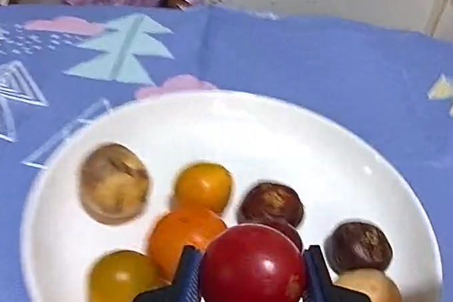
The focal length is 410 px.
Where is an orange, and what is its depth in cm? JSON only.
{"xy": [191, 225], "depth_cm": 21.0}
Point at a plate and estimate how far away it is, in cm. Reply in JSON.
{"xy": [261, 137], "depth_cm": 32.3}
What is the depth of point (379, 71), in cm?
48.9
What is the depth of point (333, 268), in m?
0.251
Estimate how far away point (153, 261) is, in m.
0.207
